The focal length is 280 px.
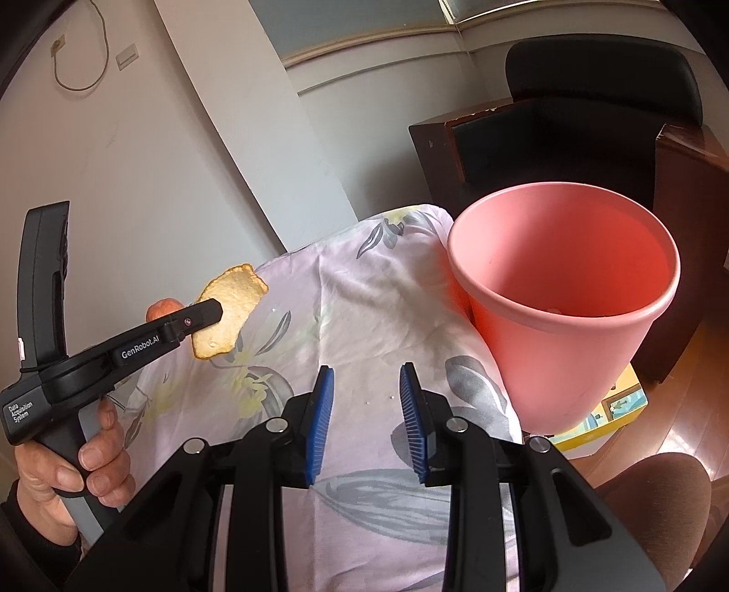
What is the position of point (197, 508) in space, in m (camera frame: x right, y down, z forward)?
(-0.040, 0.050, 0.044)

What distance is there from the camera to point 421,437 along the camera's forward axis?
0.247 feet

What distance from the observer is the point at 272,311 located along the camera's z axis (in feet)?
1.13

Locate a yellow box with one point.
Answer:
(611, 405)

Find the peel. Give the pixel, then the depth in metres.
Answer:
(230, 314), 0.205 metres

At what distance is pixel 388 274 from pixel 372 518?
0.743 ft

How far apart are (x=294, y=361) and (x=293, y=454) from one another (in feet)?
0.66

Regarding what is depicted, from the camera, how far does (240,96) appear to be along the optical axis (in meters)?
0.63

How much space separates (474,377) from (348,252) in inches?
9.99

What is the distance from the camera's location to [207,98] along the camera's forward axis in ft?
1.93

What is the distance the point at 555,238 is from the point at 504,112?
0.70 m

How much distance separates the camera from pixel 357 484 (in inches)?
5.87

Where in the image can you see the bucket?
[565,310]

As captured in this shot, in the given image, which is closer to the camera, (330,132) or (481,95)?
(330,132)

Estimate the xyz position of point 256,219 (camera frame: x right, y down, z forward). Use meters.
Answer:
(-0.402, -0.297, 0.948)

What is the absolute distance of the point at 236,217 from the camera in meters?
0.92

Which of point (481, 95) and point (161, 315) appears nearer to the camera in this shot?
point (161, 315)

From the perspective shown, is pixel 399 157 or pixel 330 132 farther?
pixel 399 157

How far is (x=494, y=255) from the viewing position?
11.91 inches

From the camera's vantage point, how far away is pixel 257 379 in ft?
0.87
